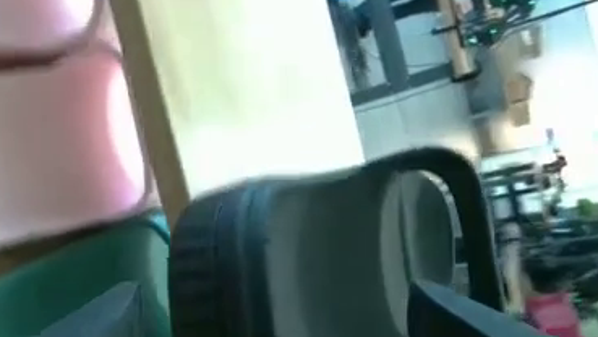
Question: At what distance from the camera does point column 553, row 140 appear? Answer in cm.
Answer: 382.1 cm.

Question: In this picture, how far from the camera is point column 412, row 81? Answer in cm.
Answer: 276.9 cm.

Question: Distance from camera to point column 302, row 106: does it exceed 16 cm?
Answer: Yes.

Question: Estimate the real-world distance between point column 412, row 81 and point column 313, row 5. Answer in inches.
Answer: 99.5 in.

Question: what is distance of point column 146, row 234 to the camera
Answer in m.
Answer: 0.299 m.

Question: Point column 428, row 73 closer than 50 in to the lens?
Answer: No.

